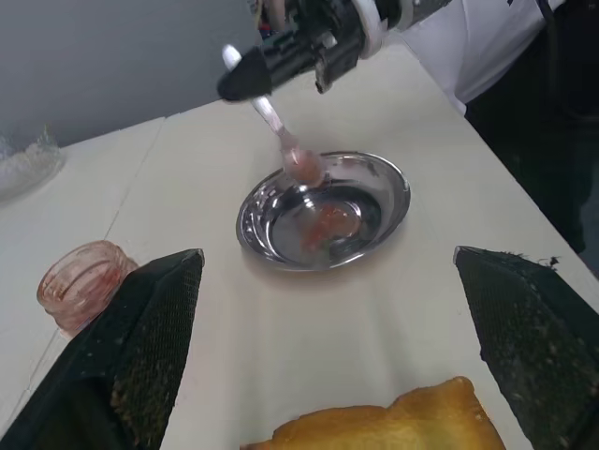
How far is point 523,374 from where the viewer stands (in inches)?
2.83

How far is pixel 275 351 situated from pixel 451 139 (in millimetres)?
246

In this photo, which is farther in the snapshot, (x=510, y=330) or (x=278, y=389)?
(x=278, y=389)

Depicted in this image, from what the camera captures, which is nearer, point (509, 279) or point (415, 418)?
point (509, 279)

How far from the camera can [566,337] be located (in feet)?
0.20

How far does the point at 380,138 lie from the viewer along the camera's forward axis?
1.214 feet

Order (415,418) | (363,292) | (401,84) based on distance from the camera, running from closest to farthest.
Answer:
(415,418) → (363,292) → (401,84)

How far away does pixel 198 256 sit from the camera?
101mm

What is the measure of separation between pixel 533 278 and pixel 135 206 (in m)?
0.42

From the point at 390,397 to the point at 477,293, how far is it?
12.6 centimetres

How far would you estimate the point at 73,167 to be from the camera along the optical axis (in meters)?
0.56

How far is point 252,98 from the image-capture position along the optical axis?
25.6cm

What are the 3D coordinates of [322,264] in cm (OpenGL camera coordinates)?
(1.6, -2.5, -24.8)

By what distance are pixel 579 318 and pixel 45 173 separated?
2.121ft

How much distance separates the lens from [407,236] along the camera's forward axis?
0.27 m

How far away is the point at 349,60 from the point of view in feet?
0.83

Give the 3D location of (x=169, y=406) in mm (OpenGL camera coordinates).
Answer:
(-26, -37, -75)

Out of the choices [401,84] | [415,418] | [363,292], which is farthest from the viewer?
[401,84]

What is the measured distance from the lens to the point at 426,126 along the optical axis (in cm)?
36.6

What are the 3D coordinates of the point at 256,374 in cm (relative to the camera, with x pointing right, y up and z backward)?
(-2.6, -9.0, -22.5)

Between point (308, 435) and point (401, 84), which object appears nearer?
point (308, 435)

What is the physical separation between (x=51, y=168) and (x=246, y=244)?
1.436 ft

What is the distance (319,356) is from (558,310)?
0.17 metres
